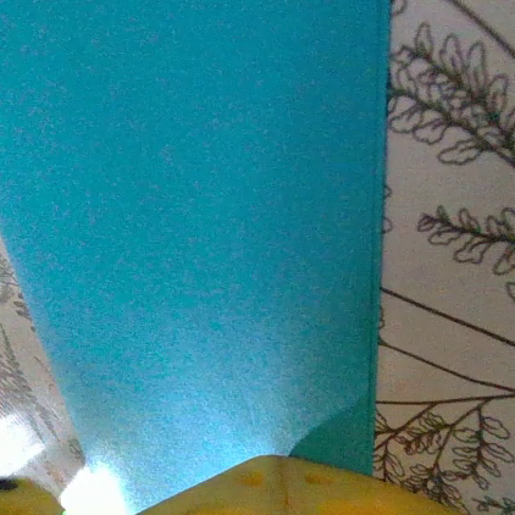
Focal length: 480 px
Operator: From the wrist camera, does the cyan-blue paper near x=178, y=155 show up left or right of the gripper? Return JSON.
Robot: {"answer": "left"}
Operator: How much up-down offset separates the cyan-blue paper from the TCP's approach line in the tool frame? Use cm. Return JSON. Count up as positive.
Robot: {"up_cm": 6.0}
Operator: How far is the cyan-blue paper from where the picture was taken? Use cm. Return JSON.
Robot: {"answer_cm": 6.9}
